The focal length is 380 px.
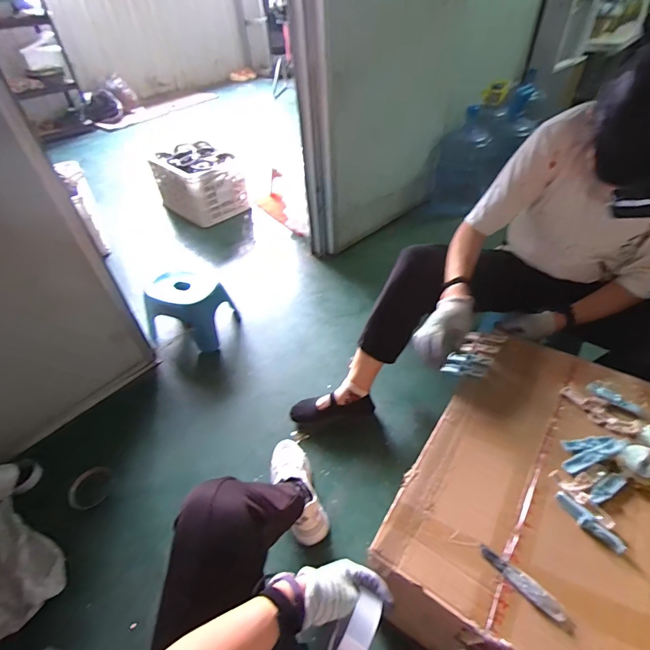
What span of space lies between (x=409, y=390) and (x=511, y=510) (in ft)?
1.77

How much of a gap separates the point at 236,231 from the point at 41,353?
1.14 metres

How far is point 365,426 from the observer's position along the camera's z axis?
3.552 ft

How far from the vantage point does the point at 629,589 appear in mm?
515

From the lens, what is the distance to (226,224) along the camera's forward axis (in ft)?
6.57

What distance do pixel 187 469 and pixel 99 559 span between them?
268mm

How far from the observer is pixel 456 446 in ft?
2.28

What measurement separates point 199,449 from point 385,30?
1.54 m

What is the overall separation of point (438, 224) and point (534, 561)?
1604mm

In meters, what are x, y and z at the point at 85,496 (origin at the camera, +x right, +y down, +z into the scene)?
(-0.680, 0.488, 1.069)

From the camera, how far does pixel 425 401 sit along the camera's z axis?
3.643 ft

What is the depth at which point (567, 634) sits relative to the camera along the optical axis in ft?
1.61

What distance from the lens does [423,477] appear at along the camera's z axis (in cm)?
65.5

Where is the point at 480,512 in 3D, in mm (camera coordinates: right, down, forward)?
(253, 304, 613)

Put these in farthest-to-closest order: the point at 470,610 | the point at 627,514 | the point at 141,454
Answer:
the point at 141,454 > the point at 627,514 > the point at 470,610

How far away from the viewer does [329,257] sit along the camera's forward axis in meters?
1.70

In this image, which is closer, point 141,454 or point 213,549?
point 213,549

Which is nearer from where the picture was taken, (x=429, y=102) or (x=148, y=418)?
(x=148, y=418)

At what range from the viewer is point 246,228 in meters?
1.92

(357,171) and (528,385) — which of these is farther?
(357,171)

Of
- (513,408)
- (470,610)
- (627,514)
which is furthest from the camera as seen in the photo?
(513,408)

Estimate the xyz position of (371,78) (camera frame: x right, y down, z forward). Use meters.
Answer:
(0.171, -0.913, 1.396)

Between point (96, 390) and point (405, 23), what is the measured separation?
1.69m
